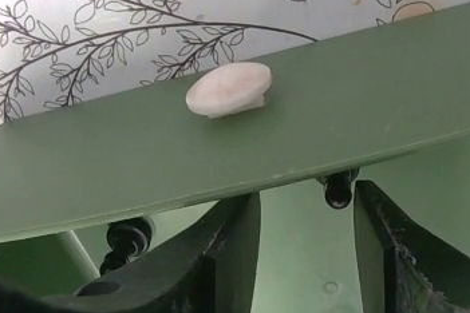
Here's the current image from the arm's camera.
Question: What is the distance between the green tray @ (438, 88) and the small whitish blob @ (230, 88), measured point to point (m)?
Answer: Approximately 0.045 metres.

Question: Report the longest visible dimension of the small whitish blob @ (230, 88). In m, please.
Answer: Approximately 0.021 metres.

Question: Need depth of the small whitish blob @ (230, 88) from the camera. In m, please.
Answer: Approximately 0.118 metres.

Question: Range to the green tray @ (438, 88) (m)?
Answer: Approximately 0.109 metres.

